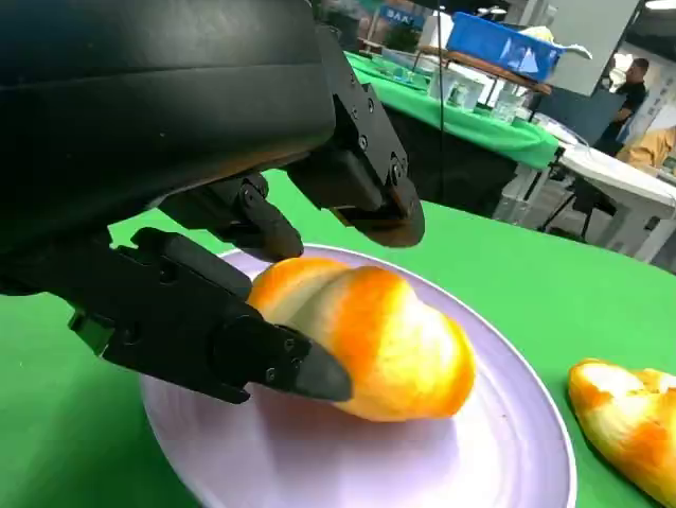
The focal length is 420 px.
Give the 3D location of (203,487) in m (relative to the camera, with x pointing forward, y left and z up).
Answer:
(0.120, 0.039, -0.068)

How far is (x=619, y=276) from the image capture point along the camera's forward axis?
0.477m

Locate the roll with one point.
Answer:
[391,338]

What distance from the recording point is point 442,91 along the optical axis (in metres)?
0.799

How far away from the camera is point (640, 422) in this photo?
204 millimetres

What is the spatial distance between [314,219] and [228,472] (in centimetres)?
24.8

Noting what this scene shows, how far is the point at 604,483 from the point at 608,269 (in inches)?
13.95

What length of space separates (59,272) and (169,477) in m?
0.104

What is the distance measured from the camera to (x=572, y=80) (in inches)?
43.14

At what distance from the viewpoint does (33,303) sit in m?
0.194

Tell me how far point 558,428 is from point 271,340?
0.157m

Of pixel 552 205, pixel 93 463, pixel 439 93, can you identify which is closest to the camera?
pixel 93 463

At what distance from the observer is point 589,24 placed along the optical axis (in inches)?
42.87

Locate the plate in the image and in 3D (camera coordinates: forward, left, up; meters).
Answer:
(316, 455), at (0.165, 0.009, -0.080)

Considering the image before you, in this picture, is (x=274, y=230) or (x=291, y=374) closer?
(x=291, y=374)

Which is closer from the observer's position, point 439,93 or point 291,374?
point 291,374

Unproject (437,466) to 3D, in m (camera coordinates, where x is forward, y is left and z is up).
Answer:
(0.176, -0.042, -0.090)

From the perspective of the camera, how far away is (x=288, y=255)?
17.6cm

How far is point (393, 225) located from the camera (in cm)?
15.2
